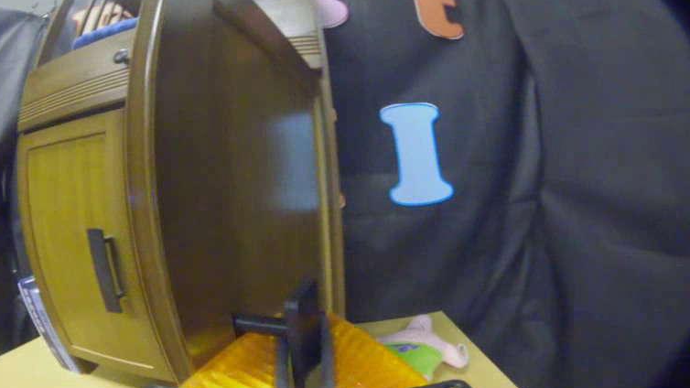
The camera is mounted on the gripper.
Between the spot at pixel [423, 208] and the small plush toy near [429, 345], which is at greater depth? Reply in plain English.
Of the spot at pixel [423, 208] and the small plush toy near [429, 345], the one with the larger depth is the spot at pixel [423, 208].
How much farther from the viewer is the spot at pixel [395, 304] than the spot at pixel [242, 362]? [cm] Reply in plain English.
The depth gap between the spot at pixel [242, 362] and the farther spot at pixel [395, 304] is 72.1 cm.
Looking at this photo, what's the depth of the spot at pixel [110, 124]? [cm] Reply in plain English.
The estimated depth of the spot at pixel [110, 124] from the camera is 31.8 cm.
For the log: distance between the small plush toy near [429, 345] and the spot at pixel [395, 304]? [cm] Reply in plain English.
Straight-line distance, the small plush toy near [429, 345] to the spot at pixel [395, 304]: 32.8 cm.
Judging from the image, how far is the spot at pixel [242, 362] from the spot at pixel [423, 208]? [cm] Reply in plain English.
The distance separating the spot at pixel [242, 362] and the spot at pixel [423, 208] is roughly 74.7 cm.
